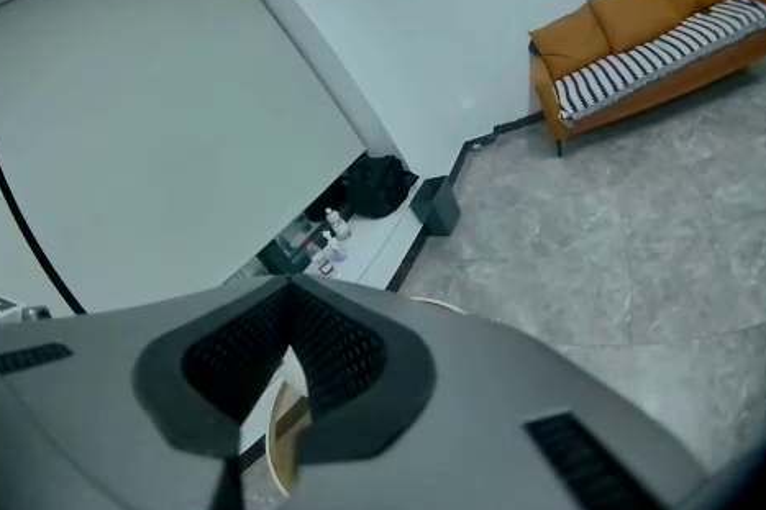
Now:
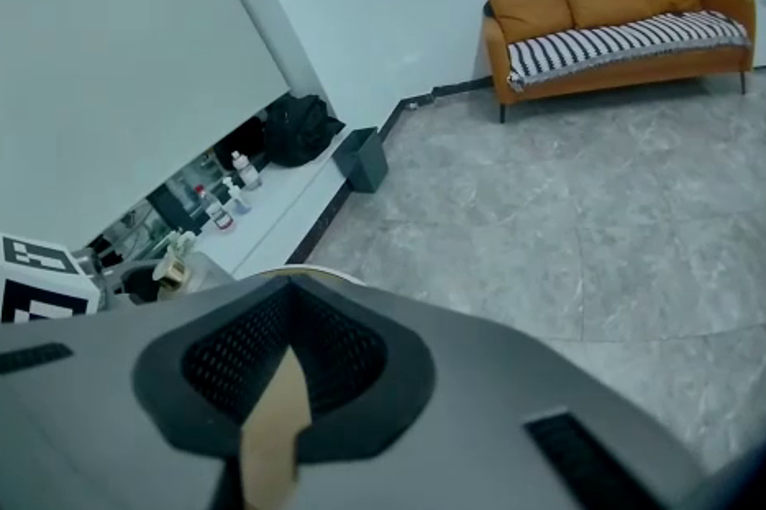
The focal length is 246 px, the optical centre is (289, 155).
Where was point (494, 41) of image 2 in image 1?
[541, 84]
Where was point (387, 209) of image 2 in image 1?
[463, 249]
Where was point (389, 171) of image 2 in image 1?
[461, 214]
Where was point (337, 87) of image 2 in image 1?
[407, 143]
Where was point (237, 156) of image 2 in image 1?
[329, 212]
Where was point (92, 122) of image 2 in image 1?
[218, 191]
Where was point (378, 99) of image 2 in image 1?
[443, 146]
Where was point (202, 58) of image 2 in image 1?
[296, 132]
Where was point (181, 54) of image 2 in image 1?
[279, 131]
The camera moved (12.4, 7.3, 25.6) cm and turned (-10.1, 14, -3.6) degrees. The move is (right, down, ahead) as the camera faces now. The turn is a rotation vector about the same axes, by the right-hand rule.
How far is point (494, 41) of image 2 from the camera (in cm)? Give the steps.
In image 1: (541, 84)
Lens distortion: too large to triangulate
Depth ≈ 102.0 cm
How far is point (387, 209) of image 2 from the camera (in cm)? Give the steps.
In image 1: (463, 249)
Lens distortion: too large to triangulate
Depth ≈ 119.9 cm
